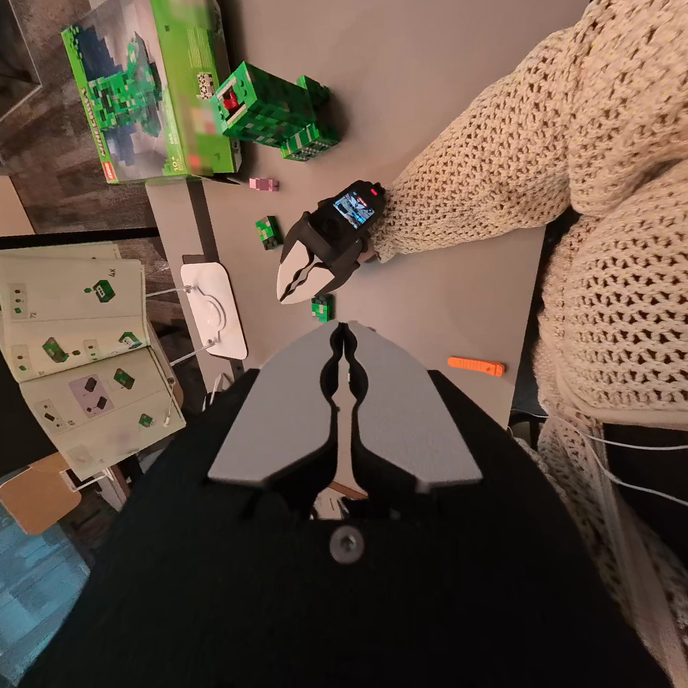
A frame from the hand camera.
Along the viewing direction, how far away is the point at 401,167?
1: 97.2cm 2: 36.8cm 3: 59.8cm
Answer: 2
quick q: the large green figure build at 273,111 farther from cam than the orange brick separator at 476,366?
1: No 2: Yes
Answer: 1
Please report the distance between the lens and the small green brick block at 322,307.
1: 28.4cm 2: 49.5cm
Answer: 2
